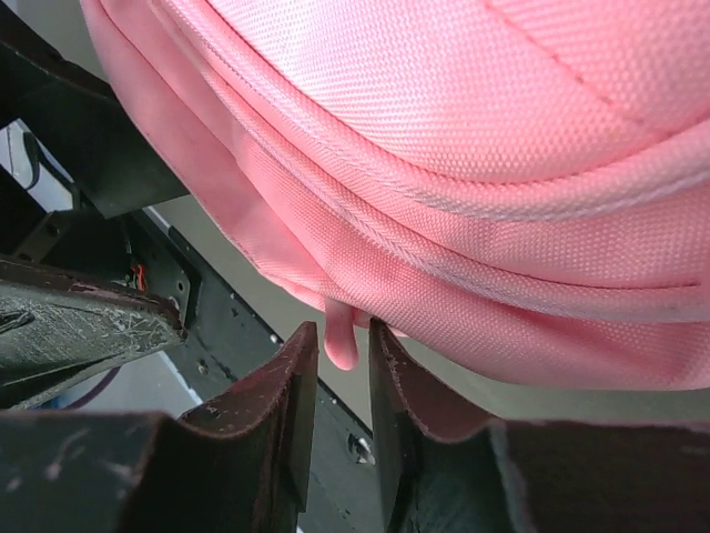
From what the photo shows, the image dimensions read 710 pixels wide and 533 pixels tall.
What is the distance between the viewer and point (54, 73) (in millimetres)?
161

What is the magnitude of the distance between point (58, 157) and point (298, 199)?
0.407 ft

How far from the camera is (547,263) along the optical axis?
8.8 cm

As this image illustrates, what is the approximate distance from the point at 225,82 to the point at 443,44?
0.069 meters

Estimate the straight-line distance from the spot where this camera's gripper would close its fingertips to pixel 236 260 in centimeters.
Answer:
15.6

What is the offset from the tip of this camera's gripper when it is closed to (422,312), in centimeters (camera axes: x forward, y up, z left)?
(-3.7, 0.9, -2.1)

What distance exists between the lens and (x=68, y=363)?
11.6 centimetres

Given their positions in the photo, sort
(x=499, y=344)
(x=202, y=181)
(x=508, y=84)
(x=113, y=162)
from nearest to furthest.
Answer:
1. (x=508, y=84)
2. (x=499, y=344)
3. (x=202, y=181)
4. (x=113, y=162)

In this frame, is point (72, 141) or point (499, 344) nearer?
point (499, 344)

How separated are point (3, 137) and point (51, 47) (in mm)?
488

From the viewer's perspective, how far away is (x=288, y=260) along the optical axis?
0.140 meters

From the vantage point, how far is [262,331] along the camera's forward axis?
0.915 feet

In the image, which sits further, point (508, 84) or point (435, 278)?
point (435, 278)

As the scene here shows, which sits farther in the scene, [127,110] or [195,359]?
[195,359]

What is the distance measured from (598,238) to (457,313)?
0.124 feet

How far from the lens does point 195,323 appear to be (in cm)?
33.0

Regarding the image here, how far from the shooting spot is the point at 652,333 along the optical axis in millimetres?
93

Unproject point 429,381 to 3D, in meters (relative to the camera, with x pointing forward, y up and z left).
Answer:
(0.094, -0.024, -0.016)

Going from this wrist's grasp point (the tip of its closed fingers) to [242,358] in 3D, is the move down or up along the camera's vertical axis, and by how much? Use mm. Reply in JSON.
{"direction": "down", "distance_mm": 40}

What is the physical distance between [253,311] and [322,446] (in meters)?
0.095

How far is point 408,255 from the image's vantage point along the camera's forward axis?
106 millimetres

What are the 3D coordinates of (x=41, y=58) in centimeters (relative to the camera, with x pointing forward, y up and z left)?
(16.2, 8.0, 11.8)

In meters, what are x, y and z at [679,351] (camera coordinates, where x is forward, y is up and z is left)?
(0.093, -0.018, -0.070)

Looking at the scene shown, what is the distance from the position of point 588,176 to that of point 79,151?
0.191m

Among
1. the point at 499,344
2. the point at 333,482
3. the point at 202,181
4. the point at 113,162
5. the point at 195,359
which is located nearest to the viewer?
the point at 499,344

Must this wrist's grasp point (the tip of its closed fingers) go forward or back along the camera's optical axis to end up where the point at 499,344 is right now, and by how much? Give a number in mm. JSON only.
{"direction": "back", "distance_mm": 43}

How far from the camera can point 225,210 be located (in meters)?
0.156
